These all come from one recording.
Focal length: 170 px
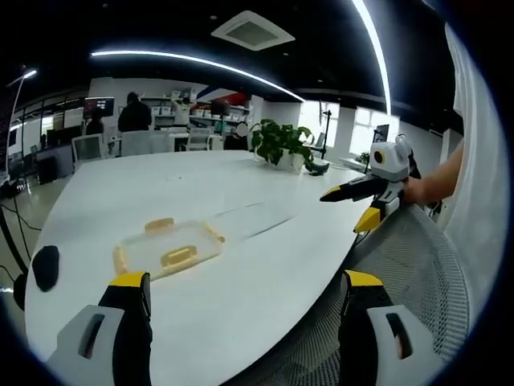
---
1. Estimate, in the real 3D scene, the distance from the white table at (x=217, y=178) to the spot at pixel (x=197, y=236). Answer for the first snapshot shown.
15.3 inches
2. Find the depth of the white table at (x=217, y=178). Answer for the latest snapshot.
26.3 inches
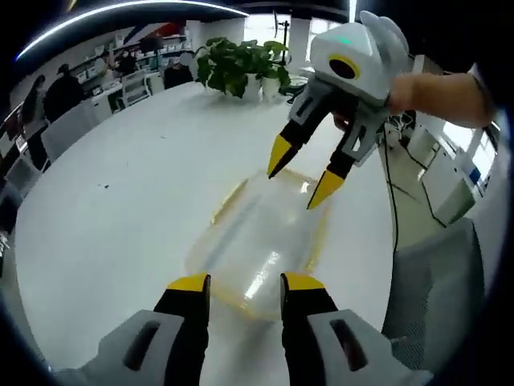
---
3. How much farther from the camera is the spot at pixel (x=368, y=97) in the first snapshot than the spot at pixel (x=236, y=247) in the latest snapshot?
138.7 inches
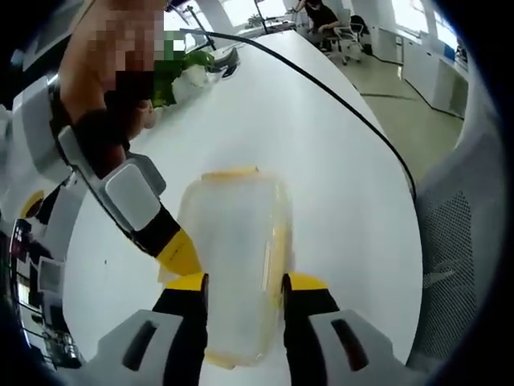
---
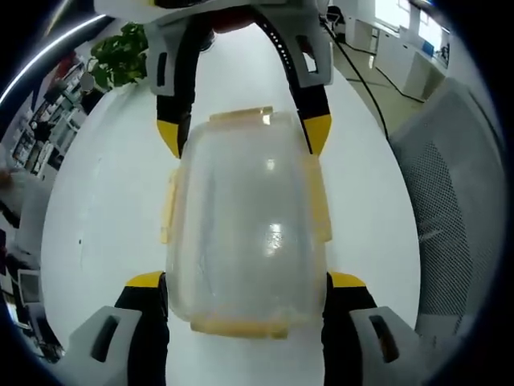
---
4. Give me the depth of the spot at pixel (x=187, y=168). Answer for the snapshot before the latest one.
12.4 inches
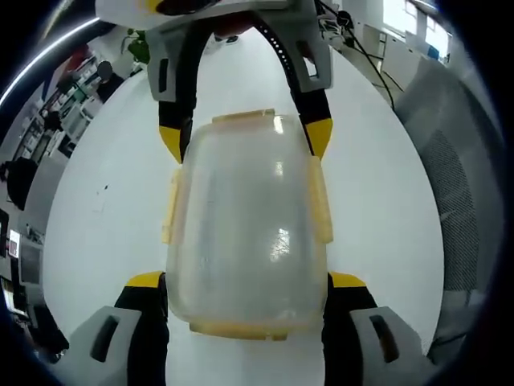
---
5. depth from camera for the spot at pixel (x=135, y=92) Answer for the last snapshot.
19.0 inches
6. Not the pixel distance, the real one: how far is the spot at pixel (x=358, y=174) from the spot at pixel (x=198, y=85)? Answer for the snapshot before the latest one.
14.8 inches
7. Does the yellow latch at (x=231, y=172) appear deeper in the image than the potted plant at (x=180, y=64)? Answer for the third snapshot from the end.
no
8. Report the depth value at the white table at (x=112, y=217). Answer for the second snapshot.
9.3 inches
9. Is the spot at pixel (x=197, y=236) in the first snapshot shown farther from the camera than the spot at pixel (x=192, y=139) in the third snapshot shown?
no
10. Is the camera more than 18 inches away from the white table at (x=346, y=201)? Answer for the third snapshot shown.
no
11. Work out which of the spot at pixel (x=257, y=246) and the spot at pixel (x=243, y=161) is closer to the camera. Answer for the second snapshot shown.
the spot at pixel (x=257, y=246)
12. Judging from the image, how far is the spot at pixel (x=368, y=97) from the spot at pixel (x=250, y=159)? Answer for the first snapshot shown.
206.0 inches
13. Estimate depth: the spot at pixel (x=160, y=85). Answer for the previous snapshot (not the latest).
3.6 inches
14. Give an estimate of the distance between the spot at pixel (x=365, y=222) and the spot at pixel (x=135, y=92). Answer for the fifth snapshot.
32.6 inches
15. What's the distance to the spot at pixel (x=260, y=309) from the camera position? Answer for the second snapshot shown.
6.7 inches
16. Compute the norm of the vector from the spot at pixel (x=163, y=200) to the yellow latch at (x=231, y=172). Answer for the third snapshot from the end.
5.8 inches
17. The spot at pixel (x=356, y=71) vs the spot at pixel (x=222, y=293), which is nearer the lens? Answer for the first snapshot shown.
the spot at pixel (x=222, y=293)
